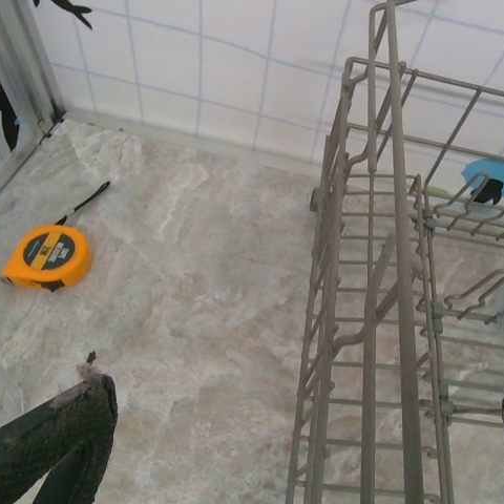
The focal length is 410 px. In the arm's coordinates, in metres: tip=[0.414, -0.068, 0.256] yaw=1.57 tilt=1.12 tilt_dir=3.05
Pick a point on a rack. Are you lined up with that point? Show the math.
Rack: pixel (406, 364)
Going straight down, the gripper lands at: (248, 500)
Gap right in the image: about 0.031 m
Gap up in the image: about 0.015 m
Image right, in the arm's axes = (cos(yaw), sin(yaw)) = (cos(1.57), sin(1.57)) = (0.001, 1.000)
Image up, in the arm's axes = (-sin(yaw), cos(yaw)) = (-1.000, 0.001)
Move = gap right * image right + gap up * image up = 0.031 * (0.001, 1.000) + 0.015 * (-1.000, 0.001) = (-0.015, 0.031) m
Goal = tip + move = (0.414, -0.068) + (-0.015, 0.031) = (0.399, -0.037) m
Length of the move = sqrt((-0.015)^2 + 0.031^2) = 0.034 m
Lined up (within 0.02 m)? 0.034 >= 0.02, so no
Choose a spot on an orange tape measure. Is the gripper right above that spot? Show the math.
Orange tape measure: pixel (51, 259)
Going straight down, the gripper lands at: (248, 500)
Gap right in the image: about -0.186 m
Gap up in the image: about 0.175 m
Image right, in the arm's axes = (cos(yaw), sin(yaw)) = (cos(1.57), sin(1.57)) = (0.001, 1.000)
Image up, in the arm's axes = (-sin(yaw), cos(yaw)) = (-1.000, 0.001)
Move = gap right * image right + gap up * image up = -0.186 * (0.001, 1.000) + 0.175 * (-1.000, 0.001) = (-0.175, -0.186) m
Goal = tip + move = (0.414, -0.068) + (-0.175, -0.186) = (0.239, -0.254) m
Length of the move = sqrt((-0.175)^2 + (-0.186)^2) = 0.255 m
Lined up (within 0.02 m)? 0.255 >= 0.02, so no
